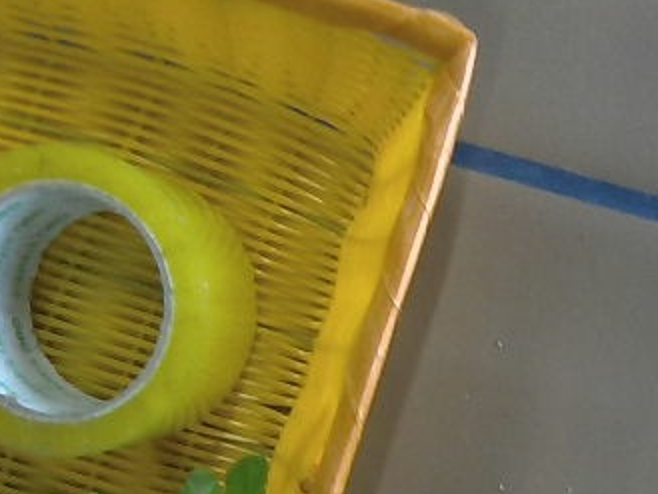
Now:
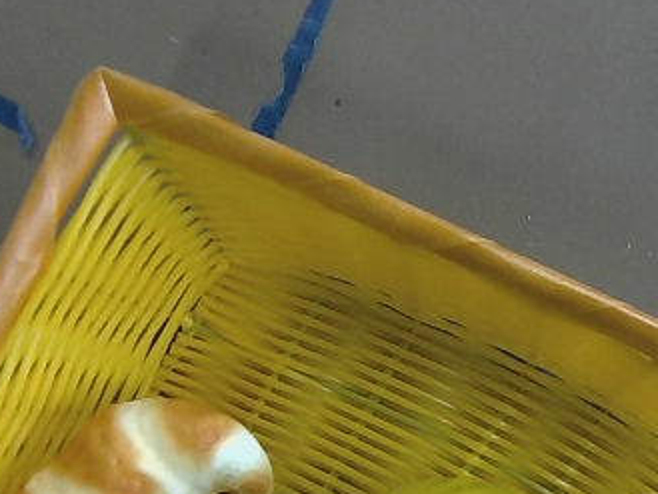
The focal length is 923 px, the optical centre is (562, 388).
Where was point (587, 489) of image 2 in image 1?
[231, 164]
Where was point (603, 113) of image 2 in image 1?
out of view
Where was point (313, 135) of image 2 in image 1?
out of view
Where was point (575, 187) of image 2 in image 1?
out of view
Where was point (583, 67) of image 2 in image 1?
out of view
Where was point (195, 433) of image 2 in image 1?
out of view
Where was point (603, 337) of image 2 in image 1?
out of view
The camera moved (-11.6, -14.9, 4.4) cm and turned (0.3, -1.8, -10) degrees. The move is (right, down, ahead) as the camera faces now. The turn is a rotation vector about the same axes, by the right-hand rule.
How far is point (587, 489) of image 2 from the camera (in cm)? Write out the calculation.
In image 1: (231, 164)
Lens distortion: small
With the camera's turn undone = (231, 164) rotated by (-0.3, 1.8, 10) degrees = (306, 120)
Parallax in y = 120 - 489 = -369 px
Pixels from centre = 120 - 388 = -268 px
Depth = (focal length * move down - pixels from centre * move ahead) / parallax = (923 * (-14.9) - (-268) * 4.4) / (-369) = (-13752.7 - (-1179.2)) / (-369) = -12573.5 / (-369) = 34.1 cm
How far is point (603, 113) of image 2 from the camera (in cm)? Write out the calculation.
In image 1: out of view, so can't triangulate
Depth by eye ~ 34.4 cm
